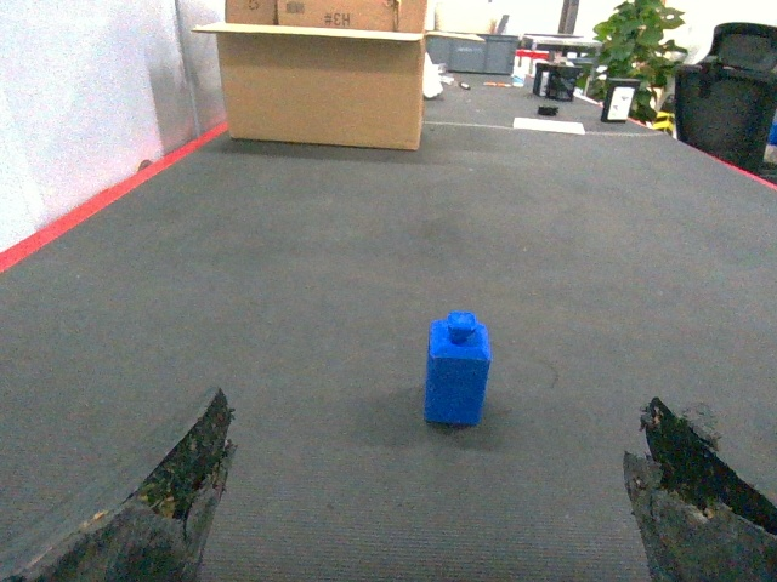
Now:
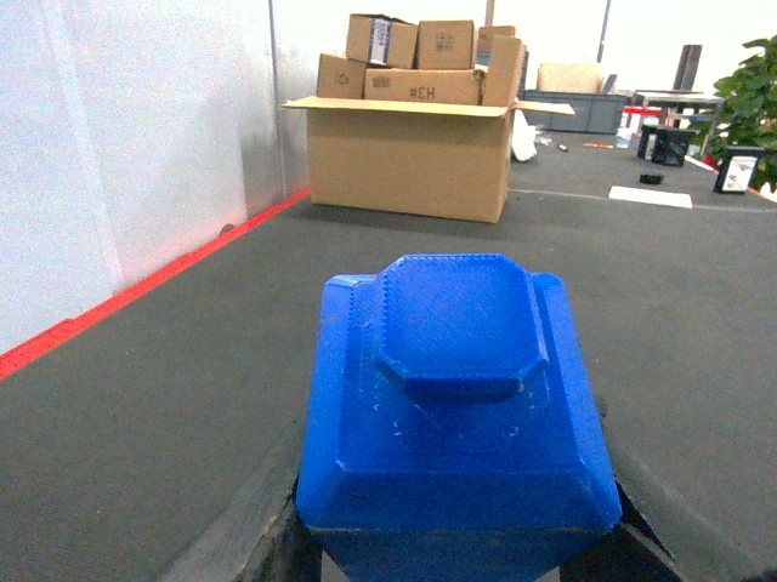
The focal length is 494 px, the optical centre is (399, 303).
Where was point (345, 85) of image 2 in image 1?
[256, 10]
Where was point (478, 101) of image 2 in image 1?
[394, 27]
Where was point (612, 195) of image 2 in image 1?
[516, 125]
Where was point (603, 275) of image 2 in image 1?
[519, 188]
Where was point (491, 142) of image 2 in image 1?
[409, 69]
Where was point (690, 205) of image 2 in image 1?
[582, 131]
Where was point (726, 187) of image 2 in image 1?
[611, 116]
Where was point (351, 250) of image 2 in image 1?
[282, 178]
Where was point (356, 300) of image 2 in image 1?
moved
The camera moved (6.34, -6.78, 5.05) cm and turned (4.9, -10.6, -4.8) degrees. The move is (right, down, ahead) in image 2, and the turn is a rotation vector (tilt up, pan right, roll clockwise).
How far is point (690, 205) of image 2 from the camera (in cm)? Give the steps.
Match in image 1: (582, 131)
Lens distortion: small
With the camera's turn undone = (582, 131) rotated by (-4.9, 10.6, 4.8) degrees = (702, 184)
Shift in y = 184 - 205 = -21 px
Pixels from centre = 184 - 303 = -119 px
Depth = (focal length · move down - pixels from centre · move ahead) / shift = (494 · (-6.78) - (-119) · 5.05) / (-21) = (-3349.32 - (-600.95)) / (-21) = -2748.37 / (-21) = 130.9 cm
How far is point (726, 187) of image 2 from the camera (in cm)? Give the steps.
Match in image 1: (611, 116)
Lens distortion: small
With the camera's turn undone = (611, 116) rotated by (-4.9, 10.6, 4.8) degrees = (737, 169)
Shift in y = 169 - 187 = -18 px
Pixels from centre = 169 - 303 = -134 px
Depth = (focal length · move down - pixels from centre · move ahead) / shift = (494 · (-6.78) - (-134) · 5.05) / (-18) = (-3349.32 - (-676.7)) / (-18) = -2672.62 / (-18) = 148.5 cm
